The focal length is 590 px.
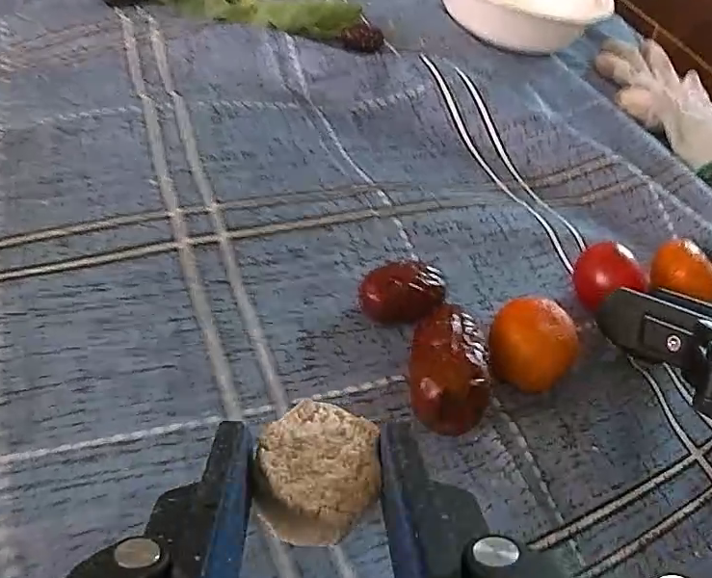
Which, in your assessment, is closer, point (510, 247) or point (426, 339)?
point (426, 339)

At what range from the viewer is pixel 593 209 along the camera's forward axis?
0.289 metres

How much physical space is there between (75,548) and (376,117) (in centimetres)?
24.5

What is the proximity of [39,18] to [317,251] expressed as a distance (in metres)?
0.256

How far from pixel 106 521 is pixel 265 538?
0.043 m

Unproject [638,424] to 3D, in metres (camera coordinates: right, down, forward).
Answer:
(0.105, 0.050, 0.198)

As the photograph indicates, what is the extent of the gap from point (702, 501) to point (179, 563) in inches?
7.41

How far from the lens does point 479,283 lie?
232mm

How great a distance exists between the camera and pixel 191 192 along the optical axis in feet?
0.753

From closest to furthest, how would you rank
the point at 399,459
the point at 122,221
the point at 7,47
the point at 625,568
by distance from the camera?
the point at 399,459 < the point at 625,568 < the point at 122,221 < the point at 7,47

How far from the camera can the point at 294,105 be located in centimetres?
28.7

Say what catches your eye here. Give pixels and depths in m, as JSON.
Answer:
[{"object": "blue plaid cloth", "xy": [29, 234], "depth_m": 0.197}]

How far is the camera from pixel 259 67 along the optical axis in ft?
0.974

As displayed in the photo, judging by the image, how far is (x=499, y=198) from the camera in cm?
27.2

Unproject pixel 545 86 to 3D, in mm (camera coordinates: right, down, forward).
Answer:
(131, -137, 374)

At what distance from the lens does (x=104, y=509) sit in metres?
0.141

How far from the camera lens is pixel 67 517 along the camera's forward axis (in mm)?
136
